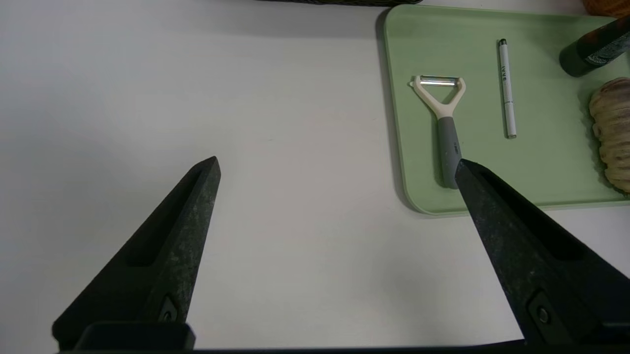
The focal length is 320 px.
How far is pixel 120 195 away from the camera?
0.31m

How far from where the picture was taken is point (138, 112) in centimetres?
33.1

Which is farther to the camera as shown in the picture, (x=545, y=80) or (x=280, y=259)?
(x=545, y=80)

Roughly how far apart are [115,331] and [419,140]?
0.36 metres

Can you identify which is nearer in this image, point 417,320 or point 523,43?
point 417,320

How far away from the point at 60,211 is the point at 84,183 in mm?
33

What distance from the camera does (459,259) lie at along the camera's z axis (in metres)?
0.35

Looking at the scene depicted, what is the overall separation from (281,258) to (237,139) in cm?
13.4

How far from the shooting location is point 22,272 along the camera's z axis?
0.28 meters

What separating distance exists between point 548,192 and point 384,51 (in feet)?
0.88

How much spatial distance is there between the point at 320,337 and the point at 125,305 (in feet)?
0.92

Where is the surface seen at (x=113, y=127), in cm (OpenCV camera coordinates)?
(-20.7, -5.3, 32.4)

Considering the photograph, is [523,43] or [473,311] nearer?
[473,311]

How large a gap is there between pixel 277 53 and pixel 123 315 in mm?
353

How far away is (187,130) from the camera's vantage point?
336mm

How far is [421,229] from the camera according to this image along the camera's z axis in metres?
0.35

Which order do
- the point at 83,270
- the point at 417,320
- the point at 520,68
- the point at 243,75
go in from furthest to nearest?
the point at 520,68 → the point at 243,75 → the point at 417,320 → the point at 83,270

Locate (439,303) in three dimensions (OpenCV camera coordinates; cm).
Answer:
(13.5, 13.4, 34.1)

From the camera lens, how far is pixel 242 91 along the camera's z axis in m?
0.35

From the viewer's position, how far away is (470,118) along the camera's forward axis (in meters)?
0.39

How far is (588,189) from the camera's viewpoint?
0.40 metres

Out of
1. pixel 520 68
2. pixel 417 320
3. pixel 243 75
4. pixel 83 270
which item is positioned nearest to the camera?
pixel 83 270

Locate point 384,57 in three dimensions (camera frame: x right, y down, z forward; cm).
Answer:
(8.7, -15.2, 39.4)
